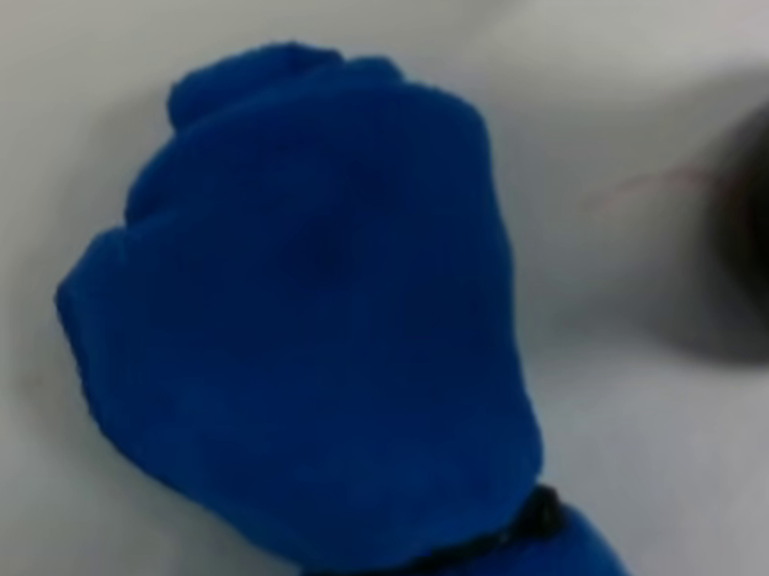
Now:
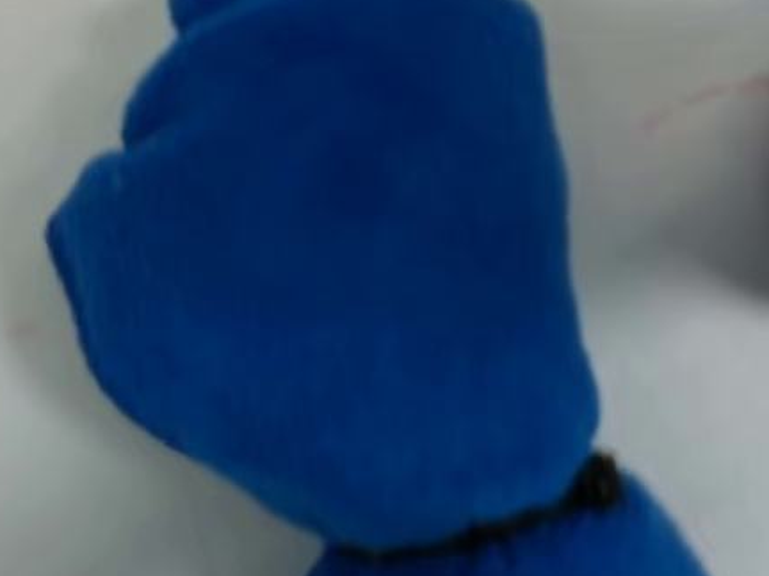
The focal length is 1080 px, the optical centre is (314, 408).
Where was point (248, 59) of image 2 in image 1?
[237, 150]
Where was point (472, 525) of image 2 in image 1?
[430, 551]
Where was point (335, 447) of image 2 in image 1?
[310, 481]
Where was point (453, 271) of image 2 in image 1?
[411, 329]
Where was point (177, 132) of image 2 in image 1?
[175, 210]
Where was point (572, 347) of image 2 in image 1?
[514, 395]
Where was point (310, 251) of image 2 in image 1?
[289, 311]
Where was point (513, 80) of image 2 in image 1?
[461, 170]
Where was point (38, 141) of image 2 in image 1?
[47, 218]
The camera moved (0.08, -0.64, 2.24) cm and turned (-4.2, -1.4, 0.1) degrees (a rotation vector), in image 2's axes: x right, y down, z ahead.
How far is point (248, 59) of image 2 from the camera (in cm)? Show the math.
In image 1: (237, 150)
Lens distortion: small
Without the rotation = (237, 150) rotated by (4.2, 1.4, -0.1) degrees = (262, 65)
Disparity in x = 262 - 248 = 14 px
Pixels from centre = 262 - 314 = -52 px
Depth = (focal length · move right - pixels from centre · move ahead) / disparity = (1080 · 0.08 - (-52) · 2.24) / 14 = (86.4 - (-116.48)) / 14 = 202.88 / 14 = 14.5 cm
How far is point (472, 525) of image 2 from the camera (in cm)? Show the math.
In image 1: (430, 551)
Lens distortion: small
Without the rotation = (430, 551) rotated by (4.2, 1.4, -0.1) degrees = (456, 471)
Disparity in y = 471 - 525 = -54 px
Pixels from centre = 471 - 408 = 63 px
Depth = (focal length · move down - pixels from centre · move ahead) / disparity = (1080 · (-0.64) - 63 · 2.24) / (-54) = (-691.2 - 141.12) / (-54) = -832.32 / (-54) = 15.4 cm
